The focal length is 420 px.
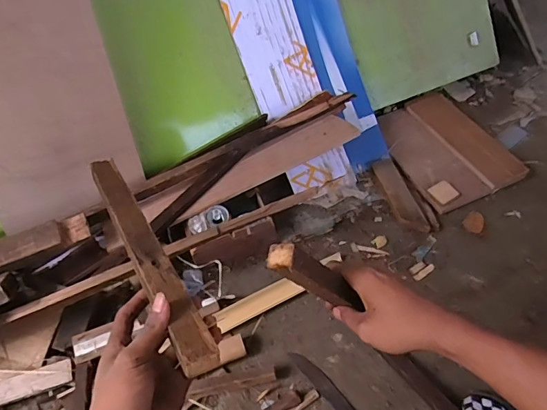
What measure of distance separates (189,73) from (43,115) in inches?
13.83

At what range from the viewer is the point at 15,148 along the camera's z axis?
0.887 m

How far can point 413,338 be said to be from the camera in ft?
1.314

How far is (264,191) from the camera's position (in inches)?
43.33

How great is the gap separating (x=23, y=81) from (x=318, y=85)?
2.223 feet

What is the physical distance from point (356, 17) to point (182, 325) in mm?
1034

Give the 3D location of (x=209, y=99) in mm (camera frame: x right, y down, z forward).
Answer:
(-164, -271, 1079)

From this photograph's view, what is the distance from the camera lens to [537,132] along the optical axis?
45.92 inches

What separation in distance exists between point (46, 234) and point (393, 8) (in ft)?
3.385

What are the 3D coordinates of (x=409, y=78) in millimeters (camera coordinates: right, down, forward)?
(398, -370, 1230)

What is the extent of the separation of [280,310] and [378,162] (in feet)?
1.572

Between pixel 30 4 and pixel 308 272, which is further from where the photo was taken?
pixel 30 4

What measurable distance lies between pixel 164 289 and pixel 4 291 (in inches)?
21.71

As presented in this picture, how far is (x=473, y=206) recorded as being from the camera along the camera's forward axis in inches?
41.13

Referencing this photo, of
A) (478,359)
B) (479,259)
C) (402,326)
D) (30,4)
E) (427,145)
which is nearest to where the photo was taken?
(478,359)

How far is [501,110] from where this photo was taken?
123.7cm

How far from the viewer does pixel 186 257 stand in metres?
0.996

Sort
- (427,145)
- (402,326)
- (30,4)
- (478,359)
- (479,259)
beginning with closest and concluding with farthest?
(478,359)
(402,326)
(30,4)
(479,259)
(427,145)

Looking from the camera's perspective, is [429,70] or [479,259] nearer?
[479,259]

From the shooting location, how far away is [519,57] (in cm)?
132.9

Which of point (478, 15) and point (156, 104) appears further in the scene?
point (478, 15)

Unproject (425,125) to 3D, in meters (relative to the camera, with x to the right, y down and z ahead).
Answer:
(0.433, -0.225, 1.198)

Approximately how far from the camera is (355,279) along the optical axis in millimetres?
435
